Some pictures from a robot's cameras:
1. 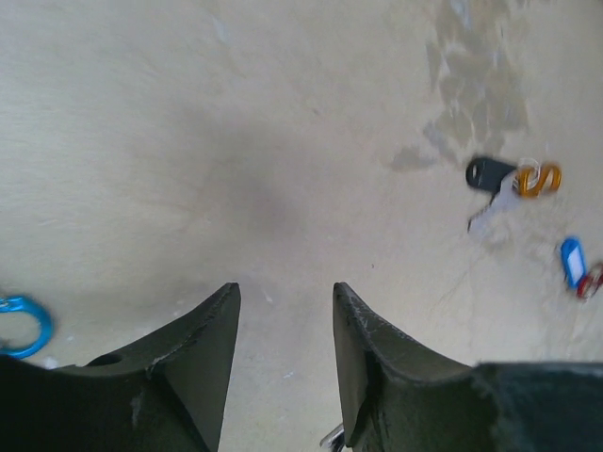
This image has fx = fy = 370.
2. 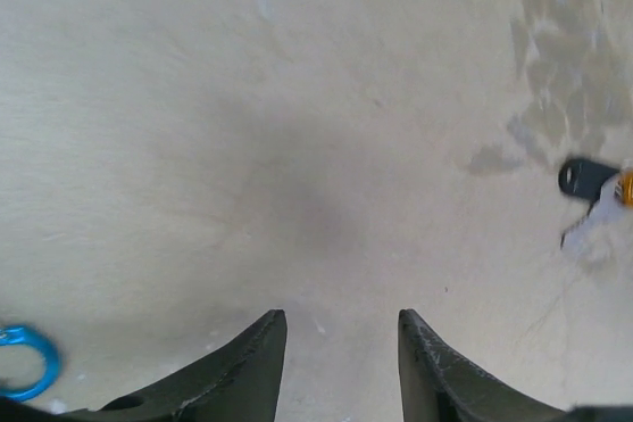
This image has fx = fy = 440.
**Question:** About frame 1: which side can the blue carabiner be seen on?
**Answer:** left

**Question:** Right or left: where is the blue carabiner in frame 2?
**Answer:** left

